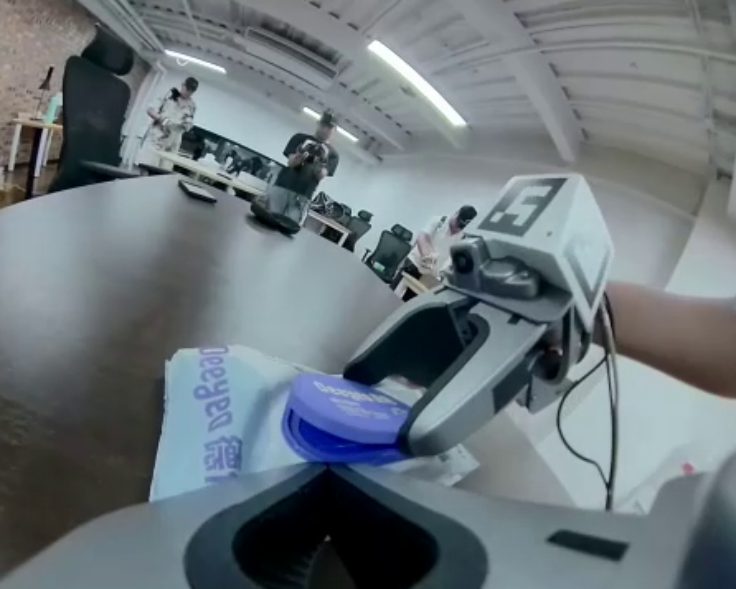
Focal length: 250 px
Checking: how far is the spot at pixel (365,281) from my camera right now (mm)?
736 mm.
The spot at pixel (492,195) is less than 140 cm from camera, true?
Nope.
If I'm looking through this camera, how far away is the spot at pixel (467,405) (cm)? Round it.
The depth is 10 cm.
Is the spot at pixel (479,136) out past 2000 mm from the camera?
Yep.
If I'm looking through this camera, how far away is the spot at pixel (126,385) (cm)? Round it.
Around 8 cm.
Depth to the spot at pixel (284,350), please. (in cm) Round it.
Roughly 20 cm.
